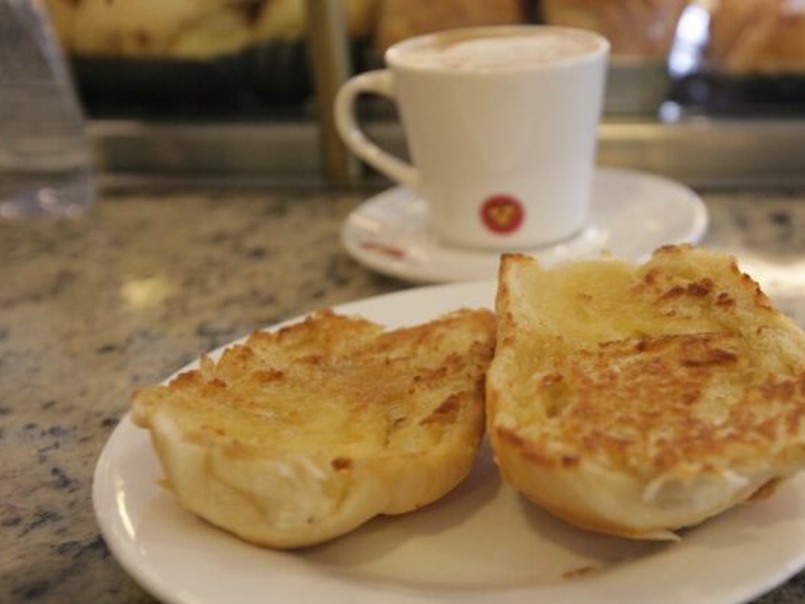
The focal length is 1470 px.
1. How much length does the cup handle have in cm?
5.0
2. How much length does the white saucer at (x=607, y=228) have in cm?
14.5
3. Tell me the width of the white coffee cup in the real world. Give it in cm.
8.8
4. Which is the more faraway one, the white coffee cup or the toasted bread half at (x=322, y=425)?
white coffee cup
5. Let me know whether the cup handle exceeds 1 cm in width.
Yes.
